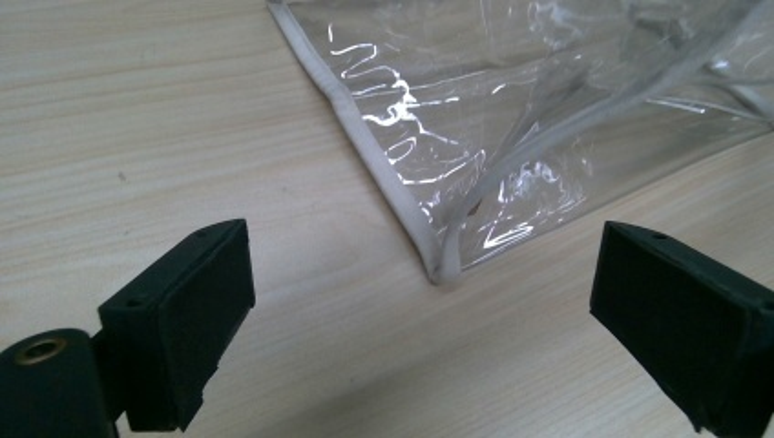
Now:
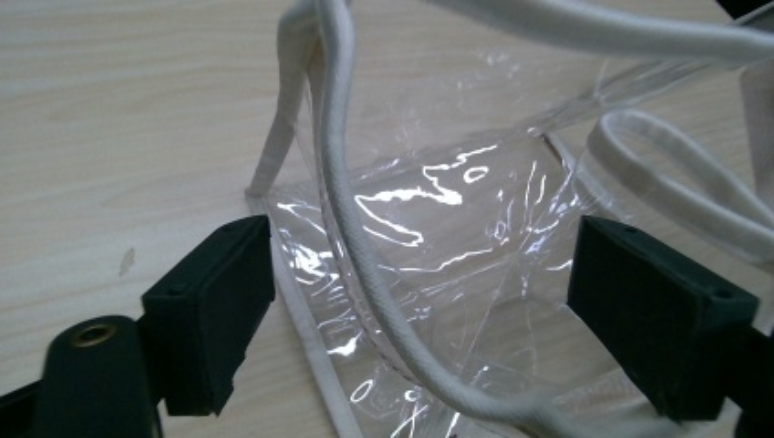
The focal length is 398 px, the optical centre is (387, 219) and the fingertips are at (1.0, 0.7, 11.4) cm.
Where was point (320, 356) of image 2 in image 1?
[353, 115]
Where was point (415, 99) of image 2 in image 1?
out of view
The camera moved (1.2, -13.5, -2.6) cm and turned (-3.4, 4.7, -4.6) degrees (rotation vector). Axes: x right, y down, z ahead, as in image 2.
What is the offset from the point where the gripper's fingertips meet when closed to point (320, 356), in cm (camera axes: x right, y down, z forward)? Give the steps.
In image 1: (353, 115)
Lens distortion: small
Without the rotation = (353, 115) rotated by (3.4, -4.7, 4.6) degrees = (329, 84)
Parallax in y = 84 - 356 = -272 px
Pixels from centre = 84 - 219 = -135 px
Depth = (focal length · move down - pixels from centre · move ahead) / parallax = (398 · (-13.5) - (-135) · (-2.6)) / (-272) = (-5373 - 351) / (-272) = -5724 / (-272) = 21.0 cm
Right of the camera = (x - centre x) · depth / focal length = (320 - 387) · 21.0 / 398 = -3.5 cm
Down from the camera = (y - centre y) · depth / focal length = (356 - 219) · 21.0 / 398 = 7.2 cm
From the fingertips = (right, down, depth) - fingertips = (-3.5, 7.2, 21.0) - (1.0, 0.7, 11.4) = (-4.5, 6.5, 9.6) cm
Is that point where the fingertips would close? no
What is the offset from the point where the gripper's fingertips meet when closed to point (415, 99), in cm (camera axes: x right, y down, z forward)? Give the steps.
In image 1: out of view, so can't triangulate
Estimated depth ≈ 31.7 cm
Right of the camera = (x - centre x) · depth / focal length = (415 - 387) · 31.7 / 398 = 2.2 cm
Down from the camera = (y - centre y) · depth / focal length = (99 - 219) · 31.7 / 398 = -9.6 cm
From the fingertips = (right, down, depth) - fingertips = (2.2, -9.6, 31.7) - (1.0, 0.7, 11.4) = (1.2, -10.3, 20.3) cm
Is that point where the fingertips would close? no
